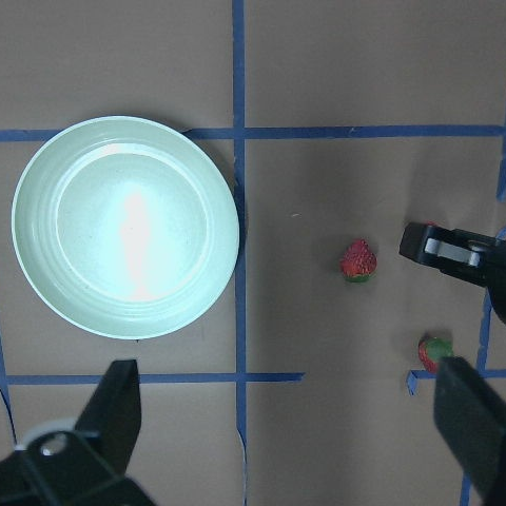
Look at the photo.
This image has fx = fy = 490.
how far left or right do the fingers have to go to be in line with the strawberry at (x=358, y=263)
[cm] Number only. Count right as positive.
7.8
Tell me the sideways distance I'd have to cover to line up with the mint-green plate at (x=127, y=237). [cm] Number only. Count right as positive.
-13.1
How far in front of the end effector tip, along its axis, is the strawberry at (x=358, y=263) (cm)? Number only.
27.8
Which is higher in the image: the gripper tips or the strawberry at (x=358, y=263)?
the strawberry at (x=358, y=263)
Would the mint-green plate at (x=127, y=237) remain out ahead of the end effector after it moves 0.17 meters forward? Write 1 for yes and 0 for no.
1
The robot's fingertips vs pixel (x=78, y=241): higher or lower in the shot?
lower
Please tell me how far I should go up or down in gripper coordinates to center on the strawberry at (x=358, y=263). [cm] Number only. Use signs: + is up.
-2.9
